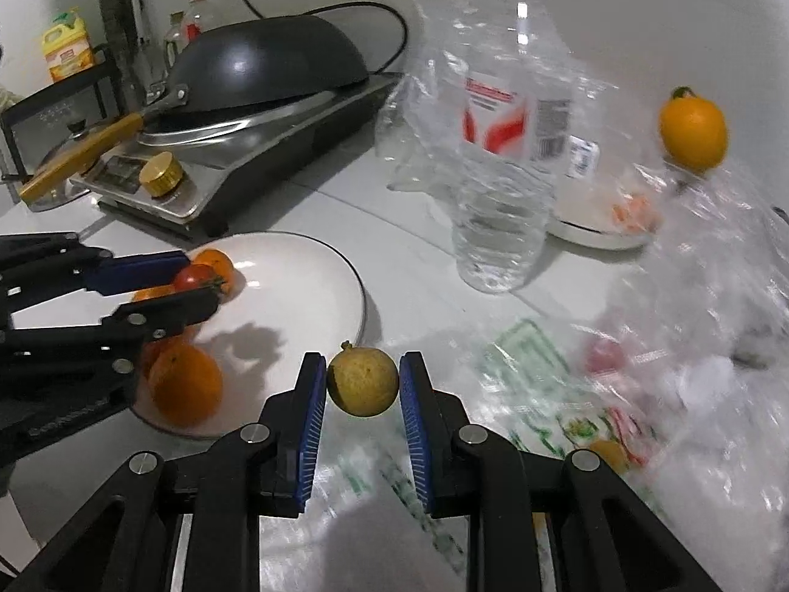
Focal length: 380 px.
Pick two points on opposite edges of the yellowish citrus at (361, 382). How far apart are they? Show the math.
Actual span ~ 2.4 cm
Opposite edges: (354, 417), (370, 347)
Span in pixels = sqrt((370 - 354)**2 + (417 - 347)**2) = 72 px
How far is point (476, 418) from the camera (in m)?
0.189
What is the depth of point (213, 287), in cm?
17.6
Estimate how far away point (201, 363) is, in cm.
18.8
